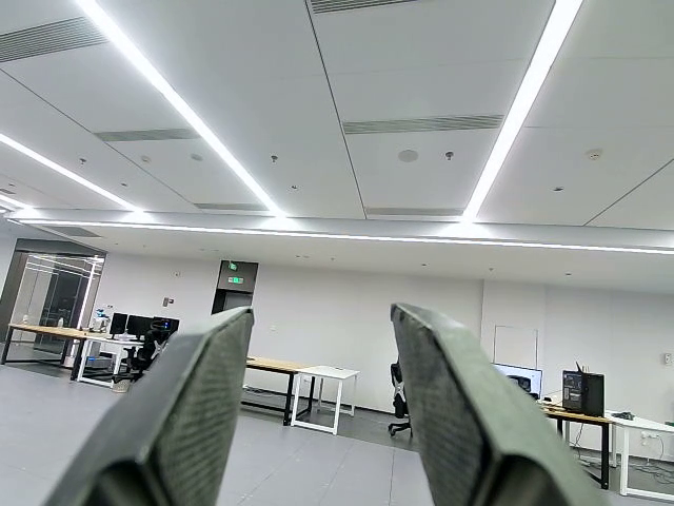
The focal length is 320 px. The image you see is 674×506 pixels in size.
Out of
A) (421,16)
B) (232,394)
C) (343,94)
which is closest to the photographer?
(232,394)

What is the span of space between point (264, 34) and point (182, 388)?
1.986 metres

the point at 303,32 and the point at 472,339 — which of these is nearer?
the point at 472,339

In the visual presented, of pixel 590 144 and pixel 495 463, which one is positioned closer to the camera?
pixel 495 463

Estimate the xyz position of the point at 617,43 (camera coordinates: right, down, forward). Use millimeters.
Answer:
(1301, -1081, 1419)

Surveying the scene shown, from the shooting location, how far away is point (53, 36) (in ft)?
5.745

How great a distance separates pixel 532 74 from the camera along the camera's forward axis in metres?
1.604

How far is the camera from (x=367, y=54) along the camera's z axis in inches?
63.98

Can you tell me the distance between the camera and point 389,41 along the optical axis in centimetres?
155.0

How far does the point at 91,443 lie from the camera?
0.063 meters

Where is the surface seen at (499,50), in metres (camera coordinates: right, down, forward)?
(0.800, -1.099, 1.515)

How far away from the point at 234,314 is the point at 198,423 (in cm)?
2.8

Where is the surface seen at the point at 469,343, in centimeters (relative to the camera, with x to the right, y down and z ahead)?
(3.1, 1.4, 7.2)

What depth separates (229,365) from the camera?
0.083 metres

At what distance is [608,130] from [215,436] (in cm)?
267.0

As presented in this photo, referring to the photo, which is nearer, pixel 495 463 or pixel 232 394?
pixel 495 463

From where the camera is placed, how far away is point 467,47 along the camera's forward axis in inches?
59.98

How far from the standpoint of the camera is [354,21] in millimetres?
1477

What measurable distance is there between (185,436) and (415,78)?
2.063 meters

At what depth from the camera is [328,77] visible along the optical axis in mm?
1791

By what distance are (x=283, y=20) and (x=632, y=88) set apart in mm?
1792

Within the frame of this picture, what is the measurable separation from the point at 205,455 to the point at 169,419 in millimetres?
17

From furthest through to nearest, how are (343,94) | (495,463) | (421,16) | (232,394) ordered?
1. (343,94)
2. (421,16)
3. (232,394)
4. (495,463)
